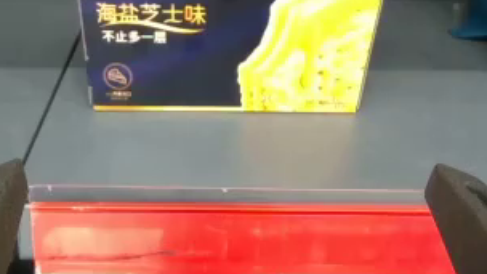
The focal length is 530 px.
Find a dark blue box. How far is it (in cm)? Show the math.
Position in the image: (229, 12)
Edges: (78, 7), (382, 11)
Apparent size = sqrt((382 - 78)^2 + (11 - 7)^2) = 304 px
Actual size: about 17.0 cm
Depth = focal length * actual size / apparent size = 530 * 17.0 / 304 = 29.6 cm
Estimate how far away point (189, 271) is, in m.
0.280
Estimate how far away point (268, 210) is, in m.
0.269
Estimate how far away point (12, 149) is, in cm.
29.8
